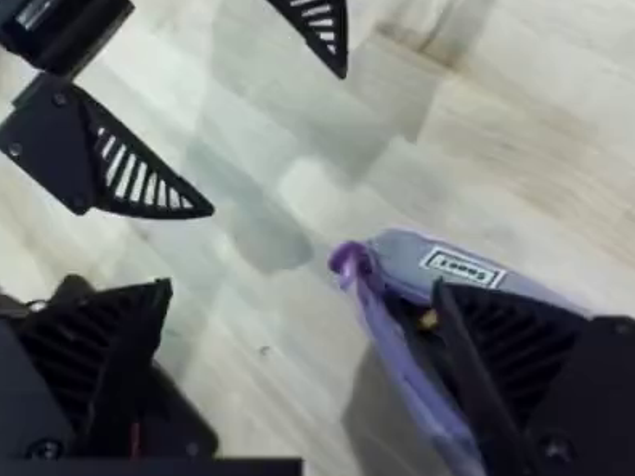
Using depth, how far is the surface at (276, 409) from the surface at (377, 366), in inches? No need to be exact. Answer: 3 inches.
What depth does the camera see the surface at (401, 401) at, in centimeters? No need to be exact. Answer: 35 centimeters.
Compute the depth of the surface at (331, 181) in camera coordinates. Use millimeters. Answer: 407 millimeters.
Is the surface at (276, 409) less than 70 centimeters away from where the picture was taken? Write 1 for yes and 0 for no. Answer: 1
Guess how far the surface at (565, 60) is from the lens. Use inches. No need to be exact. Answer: 14 inches.
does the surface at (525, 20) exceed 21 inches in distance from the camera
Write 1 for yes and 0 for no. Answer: 0
